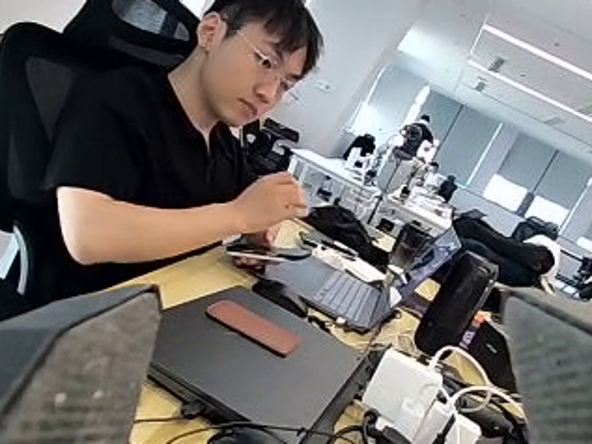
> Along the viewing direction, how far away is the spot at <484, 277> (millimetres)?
1083
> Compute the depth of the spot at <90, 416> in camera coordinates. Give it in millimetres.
73
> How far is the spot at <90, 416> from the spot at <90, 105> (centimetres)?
94.9
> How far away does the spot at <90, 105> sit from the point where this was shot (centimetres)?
95.1
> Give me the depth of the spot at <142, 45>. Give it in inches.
42.7
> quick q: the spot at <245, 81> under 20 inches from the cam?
no
